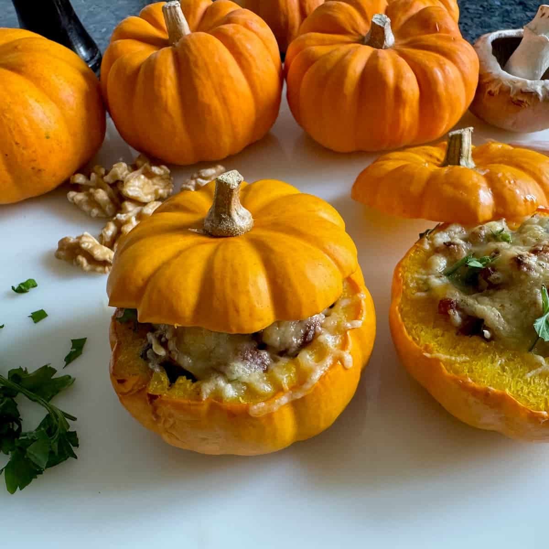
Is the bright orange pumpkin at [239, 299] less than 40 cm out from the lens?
yes
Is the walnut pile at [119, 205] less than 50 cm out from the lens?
yes
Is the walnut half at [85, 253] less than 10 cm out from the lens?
no
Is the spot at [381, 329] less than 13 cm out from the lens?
no
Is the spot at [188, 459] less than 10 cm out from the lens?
no
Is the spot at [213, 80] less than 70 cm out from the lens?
yes
